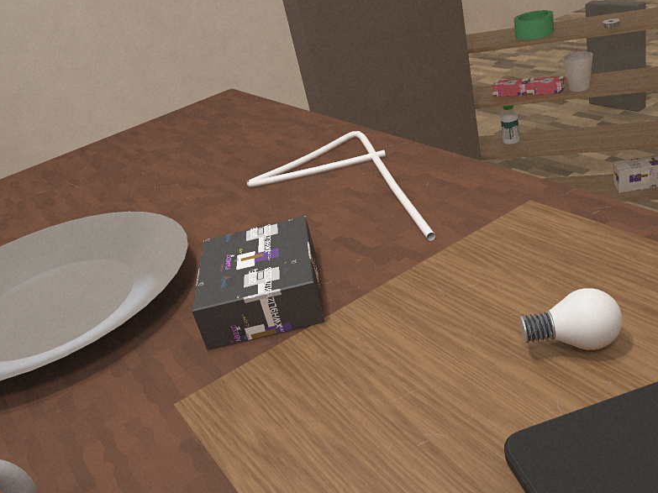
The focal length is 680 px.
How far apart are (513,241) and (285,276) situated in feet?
0.48

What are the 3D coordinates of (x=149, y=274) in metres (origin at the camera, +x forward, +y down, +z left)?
(0.479, 0.019, 0.126)

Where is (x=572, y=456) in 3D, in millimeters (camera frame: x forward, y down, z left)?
(268, 82, -95)

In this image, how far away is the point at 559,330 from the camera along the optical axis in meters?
0.32

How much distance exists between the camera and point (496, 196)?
1.584 ft

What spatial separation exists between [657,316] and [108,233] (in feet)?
1.31

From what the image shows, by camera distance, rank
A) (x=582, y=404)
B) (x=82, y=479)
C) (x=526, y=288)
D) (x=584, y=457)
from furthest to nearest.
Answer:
(x=526, y=288) > (x=82, y=479) > (x=582, y=404) > (x=584, y=457)

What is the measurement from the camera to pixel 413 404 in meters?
0.32

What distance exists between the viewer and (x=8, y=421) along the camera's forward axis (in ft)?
1.26

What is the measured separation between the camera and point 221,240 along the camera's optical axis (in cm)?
45.3

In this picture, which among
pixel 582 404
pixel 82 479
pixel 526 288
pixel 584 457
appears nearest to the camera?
pixel 584 457

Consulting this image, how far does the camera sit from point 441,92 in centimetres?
175.7

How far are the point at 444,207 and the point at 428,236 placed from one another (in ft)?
0.13

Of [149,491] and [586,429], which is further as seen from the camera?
[149,491]

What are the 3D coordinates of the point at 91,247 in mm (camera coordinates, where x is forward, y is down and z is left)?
(542, 1, 188)

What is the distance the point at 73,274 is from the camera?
518 millimetres

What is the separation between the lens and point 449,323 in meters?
0.37

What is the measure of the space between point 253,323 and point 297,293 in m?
0.03

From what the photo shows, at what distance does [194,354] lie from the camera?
0.40 metres

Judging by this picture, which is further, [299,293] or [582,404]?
[299,293]

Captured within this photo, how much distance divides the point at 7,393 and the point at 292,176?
283mm

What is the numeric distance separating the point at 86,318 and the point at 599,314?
32.0 centimetres

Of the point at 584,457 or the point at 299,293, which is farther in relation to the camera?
the point at 299,293
